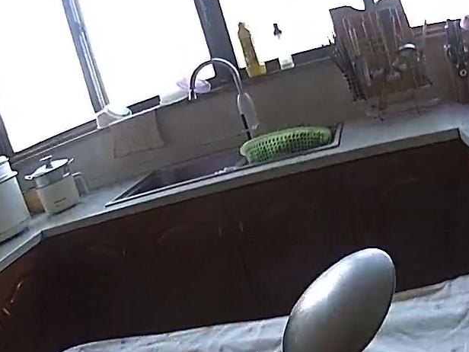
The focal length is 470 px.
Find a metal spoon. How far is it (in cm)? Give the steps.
Location: (341, 311)
Edge pixels: (309, 286), (367, 344)
Span in the image = √((367 − 309)² + (344 − 286)²) = 82 px
True span ≈ 2.0 cm
Depth = focal length × true span ÷ span in the image = 470 × 2.0 ÷ 82 = 11.5 cm
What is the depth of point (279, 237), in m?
1.40
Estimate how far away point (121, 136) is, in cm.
190.5
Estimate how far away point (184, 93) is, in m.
1.82
